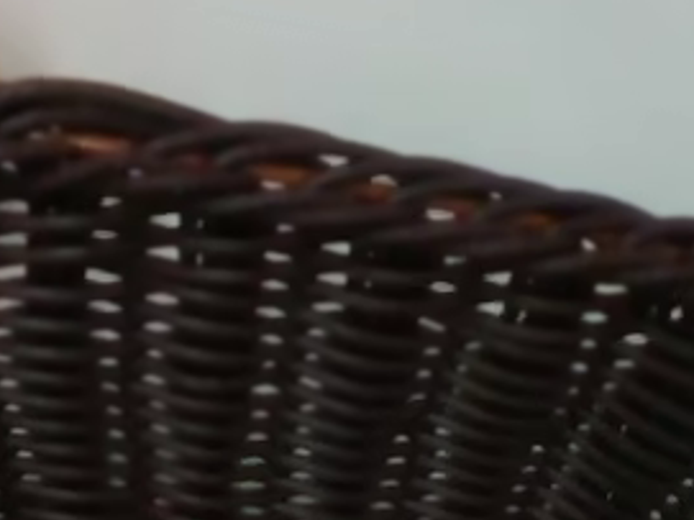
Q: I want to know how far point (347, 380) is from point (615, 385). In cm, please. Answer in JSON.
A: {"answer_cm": 4.1}
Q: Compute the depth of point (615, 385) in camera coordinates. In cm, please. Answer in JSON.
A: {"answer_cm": 23.6}
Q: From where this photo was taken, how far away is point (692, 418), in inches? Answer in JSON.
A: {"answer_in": 9.3}
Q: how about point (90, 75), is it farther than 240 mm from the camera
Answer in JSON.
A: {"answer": true}
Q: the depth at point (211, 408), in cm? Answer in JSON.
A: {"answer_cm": 24.5}
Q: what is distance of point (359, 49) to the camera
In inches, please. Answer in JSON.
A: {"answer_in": 14.4}
